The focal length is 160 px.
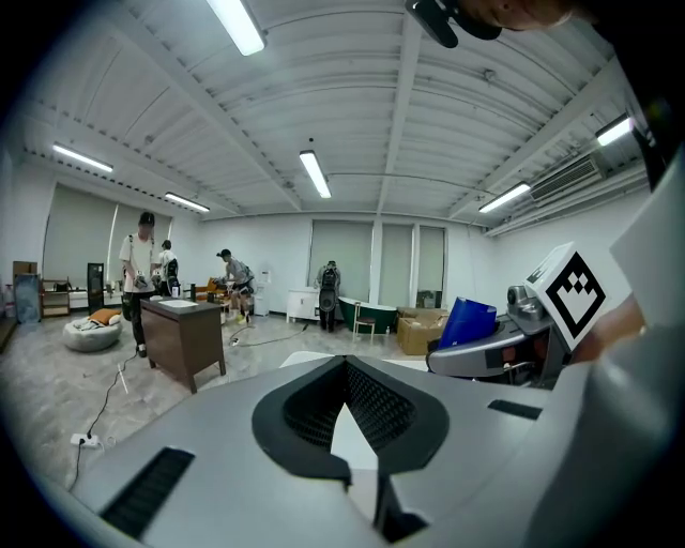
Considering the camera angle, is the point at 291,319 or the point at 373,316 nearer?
the point at 373,316

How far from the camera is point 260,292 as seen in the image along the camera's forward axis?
12.465 ft

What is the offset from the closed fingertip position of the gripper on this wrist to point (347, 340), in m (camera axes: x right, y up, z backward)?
(0.098, -1.132, -2.619)

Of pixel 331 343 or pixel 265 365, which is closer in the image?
pixel 265 365

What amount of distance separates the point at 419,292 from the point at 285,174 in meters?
3.843

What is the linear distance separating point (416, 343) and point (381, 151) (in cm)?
286.2

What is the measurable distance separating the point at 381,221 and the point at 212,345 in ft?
12.810

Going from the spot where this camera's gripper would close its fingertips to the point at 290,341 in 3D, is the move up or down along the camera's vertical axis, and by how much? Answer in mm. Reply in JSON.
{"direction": "down", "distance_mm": 1063}

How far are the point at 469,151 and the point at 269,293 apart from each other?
193.88 inches

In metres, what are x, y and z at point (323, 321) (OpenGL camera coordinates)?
(-0.370, -1.005, -3.307)

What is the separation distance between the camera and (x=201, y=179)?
2409mm

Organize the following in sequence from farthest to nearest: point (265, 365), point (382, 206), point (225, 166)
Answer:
point (382, 206), point (225, 166), point (265, 365)

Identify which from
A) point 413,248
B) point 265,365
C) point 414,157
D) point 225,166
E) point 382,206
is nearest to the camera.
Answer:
point 265,365

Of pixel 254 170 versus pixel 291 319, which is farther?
pixel 291 319

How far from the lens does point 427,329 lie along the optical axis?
217.7 centimetres

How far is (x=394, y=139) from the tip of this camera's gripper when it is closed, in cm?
220.8

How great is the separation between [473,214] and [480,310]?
4594mm

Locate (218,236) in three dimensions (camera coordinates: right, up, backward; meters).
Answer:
(-3.762, 1.171, -4.207)

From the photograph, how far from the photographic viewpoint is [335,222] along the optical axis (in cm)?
397.1

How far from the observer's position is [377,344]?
8.704 feet

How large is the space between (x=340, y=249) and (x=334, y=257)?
0.799 ft

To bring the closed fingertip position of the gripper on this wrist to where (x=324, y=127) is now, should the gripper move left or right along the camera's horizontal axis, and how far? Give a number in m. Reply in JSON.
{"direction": "left", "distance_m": 0.210}

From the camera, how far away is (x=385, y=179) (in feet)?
7.615

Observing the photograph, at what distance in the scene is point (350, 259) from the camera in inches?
154.06

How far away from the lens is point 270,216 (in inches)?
160.81

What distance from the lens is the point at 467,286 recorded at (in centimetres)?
341.1

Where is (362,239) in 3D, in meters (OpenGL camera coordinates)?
(0.515, 0.857, -3.896)
